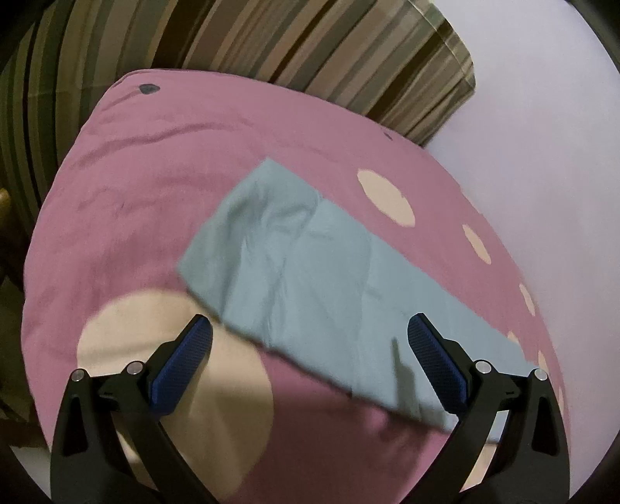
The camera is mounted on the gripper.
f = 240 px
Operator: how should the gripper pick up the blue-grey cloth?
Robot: Pinch it gently by an edge and lift slowly so the pink fabric underneath doesn't come up with it.
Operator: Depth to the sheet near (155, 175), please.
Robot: 5.2 inches.
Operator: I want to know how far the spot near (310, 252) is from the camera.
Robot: 6.1 inches.
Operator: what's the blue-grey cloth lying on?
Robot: It's on a pink fabric surface with cream spots.
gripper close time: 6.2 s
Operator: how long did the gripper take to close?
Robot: 6.2 s
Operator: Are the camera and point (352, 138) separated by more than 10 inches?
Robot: Yes.
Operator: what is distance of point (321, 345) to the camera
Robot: 4.7 inches.
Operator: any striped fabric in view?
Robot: Yes, there's striped fabric along the top of the photo.
